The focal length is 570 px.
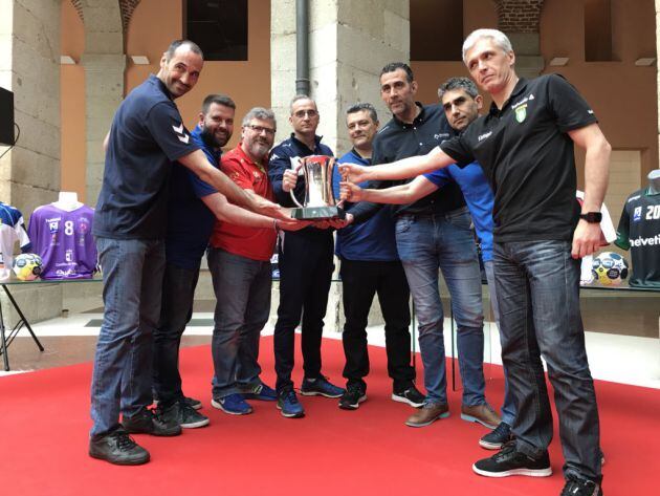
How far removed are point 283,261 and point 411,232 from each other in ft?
2.75

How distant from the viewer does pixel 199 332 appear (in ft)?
23.7

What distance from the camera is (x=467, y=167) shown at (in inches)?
124

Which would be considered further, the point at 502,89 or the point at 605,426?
the point at 605,426

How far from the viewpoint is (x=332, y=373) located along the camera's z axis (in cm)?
466

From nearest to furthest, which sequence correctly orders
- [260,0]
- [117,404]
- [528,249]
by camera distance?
[528,249], [117,404], [260,0]

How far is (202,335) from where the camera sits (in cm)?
707

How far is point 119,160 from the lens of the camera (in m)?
2.76

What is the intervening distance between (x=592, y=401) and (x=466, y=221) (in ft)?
4.44

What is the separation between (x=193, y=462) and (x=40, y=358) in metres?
3.55

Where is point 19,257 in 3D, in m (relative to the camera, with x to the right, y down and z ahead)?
(-2.72, 0.08, 5.01)

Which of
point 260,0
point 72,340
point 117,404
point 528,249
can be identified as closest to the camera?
point 528,249

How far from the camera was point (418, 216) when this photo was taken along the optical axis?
3338mm

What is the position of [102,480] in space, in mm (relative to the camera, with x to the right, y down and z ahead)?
(-974, 995, 2447)

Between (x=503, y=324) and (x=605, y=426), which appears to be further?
(x=605, y=426)

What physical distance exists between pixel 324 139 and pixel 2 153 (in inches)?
157

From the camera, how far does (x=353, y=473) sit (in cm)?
253

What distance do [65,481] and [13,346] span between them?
4.30 m

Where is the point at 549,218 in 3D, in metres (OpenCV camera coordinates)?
(0.88, -0.12, 2.29)

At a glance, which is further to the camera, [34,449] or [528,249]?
[34,449]

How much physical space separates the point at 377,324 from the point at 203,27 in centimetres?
1011

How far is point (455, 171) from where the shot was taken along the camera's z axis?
3.16 m

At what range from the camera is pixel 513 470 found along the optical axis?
2502 millimetres
